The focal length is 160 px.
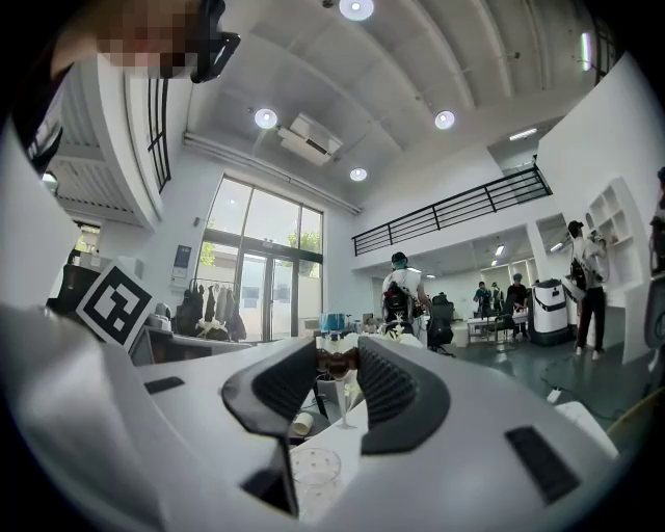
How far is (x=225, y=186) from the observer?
3506mm

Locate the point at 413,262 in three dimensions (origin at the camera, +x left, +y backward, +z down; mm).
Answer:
(-2485, -4749, -9)

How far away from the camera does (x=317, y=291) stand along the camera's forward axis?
4855mm

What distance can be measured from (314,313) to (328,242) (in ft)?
7.624

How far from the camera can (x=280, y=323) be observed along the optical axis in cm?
388.2

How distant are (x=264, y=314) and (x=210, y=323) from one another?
133.3 centimetres

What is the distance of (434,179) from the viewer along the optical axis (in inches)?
148.51

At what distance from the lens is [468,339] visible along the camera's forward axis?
2.601 m

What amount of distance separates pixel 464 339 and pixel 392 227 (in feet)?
11.926

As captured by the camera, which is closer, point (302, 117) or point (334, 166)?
point (302, 117)

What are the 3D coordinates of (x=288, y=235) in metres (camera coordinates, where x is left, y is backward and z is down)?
(1.409, -4.551, -0.817)

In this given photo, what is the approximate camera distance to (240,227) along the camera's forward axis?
364.2cm

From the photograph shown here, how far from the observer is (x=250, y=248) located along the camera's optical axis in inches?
146.60

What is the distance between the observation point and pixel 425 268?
5.413 m

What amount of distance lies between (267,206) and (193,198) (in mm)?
1995

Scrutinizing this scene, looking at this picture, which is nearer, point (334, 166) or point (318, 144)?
point (318, 144)

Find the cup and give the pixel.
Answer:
[313, 471]

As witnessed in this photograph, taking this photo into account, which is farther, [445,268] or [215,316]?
[445,268]

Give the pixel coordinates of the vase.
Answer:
(340,400)
